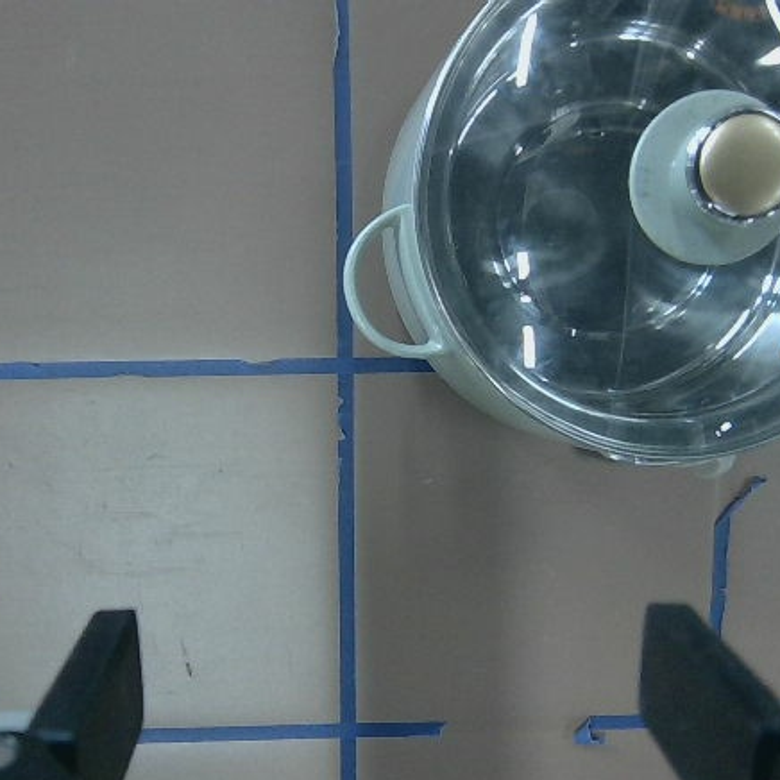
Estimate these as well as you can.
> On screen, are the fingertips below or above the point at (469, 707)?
Above.
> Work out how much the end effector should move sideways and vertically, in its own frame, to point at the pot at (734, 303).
Right: 198 mm, up: 43 mm.
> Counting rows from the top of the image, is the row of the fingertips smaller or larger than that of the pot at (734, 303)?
Larger.
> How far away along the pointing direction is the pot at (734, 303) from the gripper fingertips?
308 mm.
